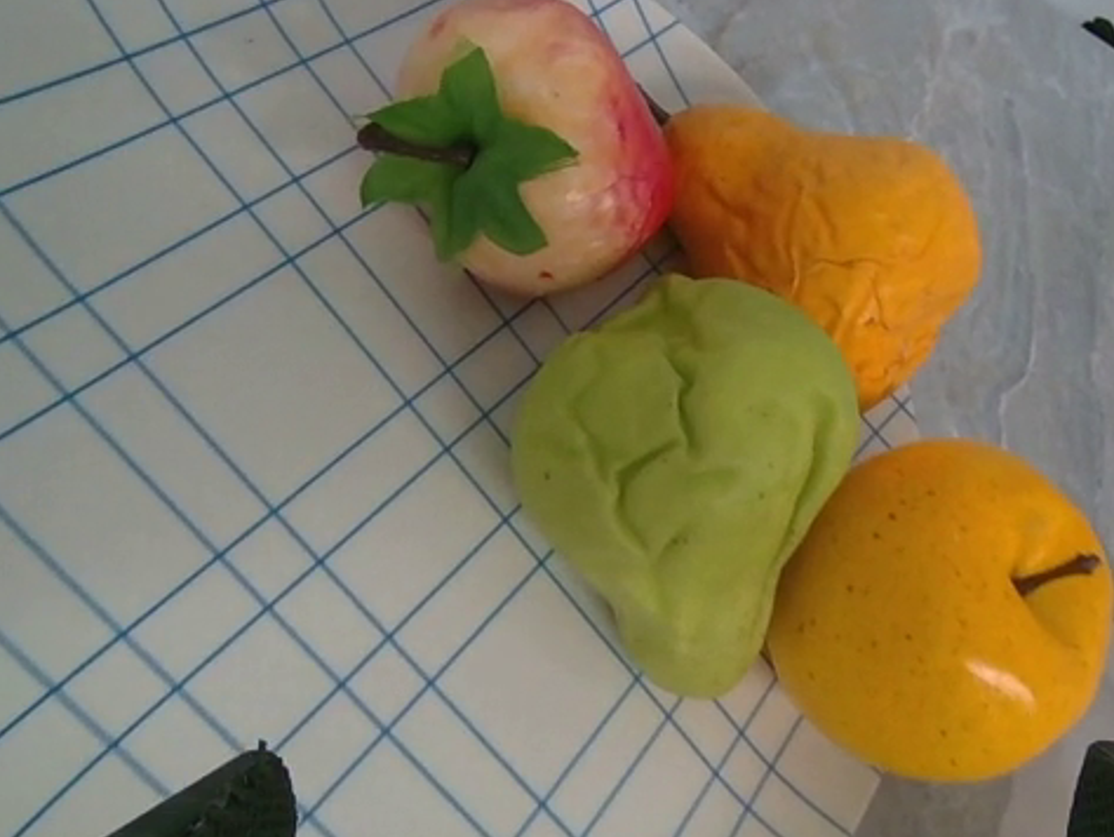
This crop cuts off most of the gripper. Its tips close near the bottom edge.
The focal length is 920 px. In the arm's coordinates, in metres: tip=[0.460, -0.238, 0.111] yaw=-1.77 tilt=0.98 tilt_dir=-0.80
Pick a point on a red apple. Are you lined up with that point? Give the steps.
Red apple: pixel (527, 139)
Going straight down, the gripper lands at: (344, 773)
Gap right in the picture ~ 0.006 m
Gap up in the picture ~ 0.108 m
Picture right, in the arm's axes = (cos(yaw), sin(yaw)) = (cos(-1.77), sin(-1.77)) = (-0.198, -0.980)
Picture up, in the arm's axes = (-sin(yaw), cos(yaw)) = (0.980, -0.198)
Move = gap right * picture right + gap up * picture up = 0.006 * (-0.198, -0.980) + 0.108 * (0.980, -0.198) = (0.105, -0.027) m
Goal = tip + move = (0.460, -0.238) + (0.105, -0.027) = (0.565, -0.265) m
Distance to move = sqrt(0.105**2 + (-0.027)**2) = 0.108 m
Lined up (within 0.02 m)? 0.108 >= 0.02, so no
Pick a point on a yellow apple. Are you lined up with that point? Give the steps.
Yellow apple: pixel (941, 610)
Going straight down, the gripper lands at: (344, 773)
Gap right in the picture ~ 0.095 m
Gap up in the picture ~ 0.030 m
Picture right, in the arm's axes = (cos(yaw), sin(yaw)) = (cos(-1.77), sin(-1.77)) = (-0.198, -0.980)
Picture up, in the arm's axes = (-sin(yaw), cos(yaw)) = (0.980, -0.198)
Move = gap right * picture right + gap up * picture up = 0.095 * (-0.198, -0.980) + 0.030 * (0.980, -0.198) = (0.011, -0.099) m
Goal = tip + move = (0.460, -0.238) + (0.011, -0.099) = (0.471, -0.337) m
Distance to move = sqrt(0.011**2 + (-0.099)**2) = 0.100 m
Lined up (within 0.02 m)? 0.100 >= 0.02, so no
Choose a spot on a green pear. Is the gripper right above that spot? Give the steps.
Green pear: pixel (678, 464)
Going straight down, the gripper lands at: (344, 773)
Gap right in the picture ~ 0.034 m
Gap up in the picture ~ 0.052 m
Picture right, in the arm's axes = (cos(yaw), sin(yaw)) = (cos(-1.77), sin(-1.77)) = (-0.198, -0.980)
Picture up, in the arm's axes = (-sin(yaw), cos(yaw)) = (0.980, -0.198)
Move = gap right * picture right + gap up * picture up = 0.034 * (-0.198, -0.980) + 0.052 * (0.980, -0.198) = (0.044, -0.044) m
Goal = tip + move = (0.460, -0.238) + (0.044, -0.044) = (0.504, -0.282) m
Distance to move = sqrt(0.044**2 + (-0.044)**2) = 0.062 m
Lined up (within 0.02 m)? 0.062 >= 0.02, so no
